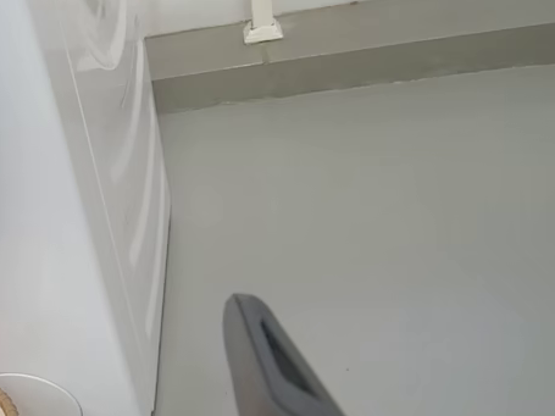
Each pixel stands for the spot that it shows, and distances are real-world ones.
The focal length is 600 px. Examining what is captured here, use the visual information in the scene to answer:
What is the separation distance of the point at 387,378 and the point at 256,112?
64.4cm

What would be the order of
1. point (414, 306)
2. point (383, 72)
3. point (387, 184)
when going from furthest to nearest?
point (383, 72) → point (387, 184) → point (414, 306)

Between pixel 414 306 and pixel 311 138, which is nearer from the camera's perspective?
pixel 414 306

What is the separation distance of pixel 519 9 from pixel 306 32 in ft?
1.235

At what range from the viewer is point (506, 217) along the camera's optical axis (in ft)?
2.907

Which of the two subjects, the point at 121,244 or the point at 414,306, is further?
the point at 414,306

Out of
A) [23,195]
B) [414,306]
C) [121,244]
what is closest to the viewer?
[23,195]

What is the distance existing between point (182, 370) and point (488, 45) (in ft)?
2.844

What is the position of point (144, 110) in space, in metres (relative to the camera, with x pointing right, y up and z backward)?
(-0.161, 0.123, -0.737)

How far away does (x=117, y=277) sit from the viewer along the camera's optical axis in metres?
0.506

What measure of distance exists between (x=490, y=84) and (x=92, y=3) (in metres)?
0.874

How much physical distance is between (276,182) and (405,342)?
0.357m

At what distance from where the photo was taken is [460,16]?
1289 mm

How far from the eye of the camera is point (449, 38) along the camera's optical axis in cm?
121.9

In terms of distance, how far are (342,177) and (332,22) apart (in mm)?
484

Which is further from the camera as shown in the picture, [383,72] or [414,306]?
[383,72]

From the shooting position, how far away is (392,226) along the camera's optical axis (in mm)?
887

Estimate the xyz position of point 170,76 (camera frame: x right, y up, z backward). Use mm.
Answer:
(-207, 263, -1185)

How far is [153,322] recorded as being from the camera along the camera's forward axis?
2.197 ft

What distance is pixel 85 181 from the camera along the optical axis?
42.6 centimetres

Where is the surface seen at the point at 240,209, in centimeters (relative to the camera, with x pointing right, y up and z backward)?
(-5.5, -0.1, -93.9)

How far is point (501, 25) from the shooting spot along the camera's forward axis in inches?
48.68

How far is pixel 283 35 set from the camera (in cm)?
128.5
